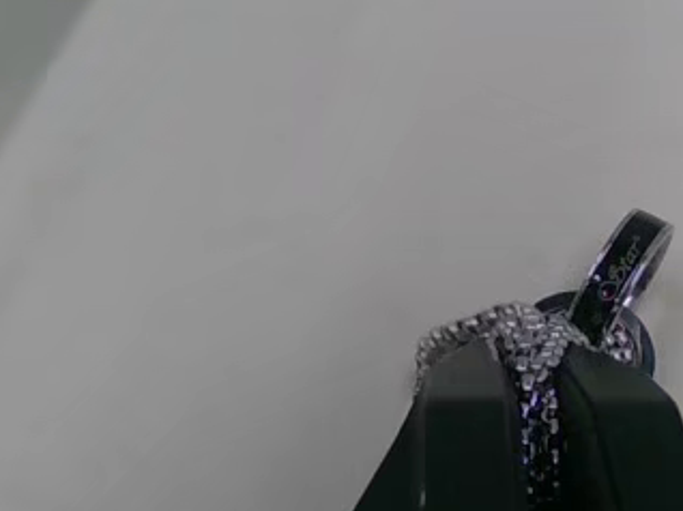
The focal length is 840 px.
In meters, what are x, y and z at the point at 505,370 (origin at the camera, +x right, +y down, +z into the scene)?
(0.017, 0.012, 0.084)

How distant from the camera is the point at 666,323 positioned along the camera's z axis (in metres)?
0.111

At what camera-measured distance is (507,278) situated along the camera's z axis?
4.67 inches

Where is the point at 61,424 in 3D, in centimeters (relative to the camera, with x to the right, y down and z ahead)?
(-3.9, 2.4, 12.2)

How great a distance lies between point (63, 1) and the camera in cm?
15.7

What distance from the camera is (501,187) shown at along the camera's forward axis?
127 mm

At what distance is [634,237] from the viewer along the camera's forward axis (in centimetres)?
10.0

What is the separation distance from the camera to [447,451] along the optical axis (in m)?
0.068

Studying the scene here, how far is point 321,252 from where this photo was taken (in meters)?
0.127

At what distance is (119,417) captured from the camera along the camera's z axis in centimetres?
12.1

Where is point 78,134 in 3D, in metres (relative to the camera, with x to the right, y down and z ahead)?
(-0.042, -0.019, 0.144)

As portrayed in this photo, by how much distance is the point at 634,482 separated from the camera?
0.210 ft
